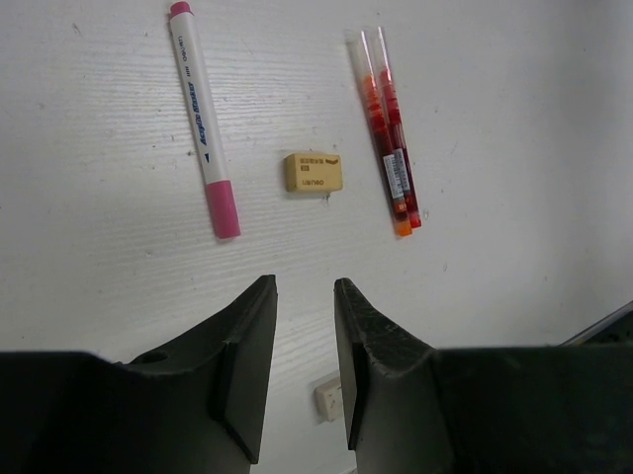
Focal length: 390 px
Input: Can you estimate how wide the yellowish eraser actually is? A rough figure will do. Reply in plain English.
Output: For the yellowish eraser, the width is 1 in.
Input: Which is at less depth: the pink-ended white marker or the yellowish eraser? Reply in plain English.
Output: Weighing the pink-ended white marker against the yellowish eraser for camera distance, the nearer is the pink-ended white marker.
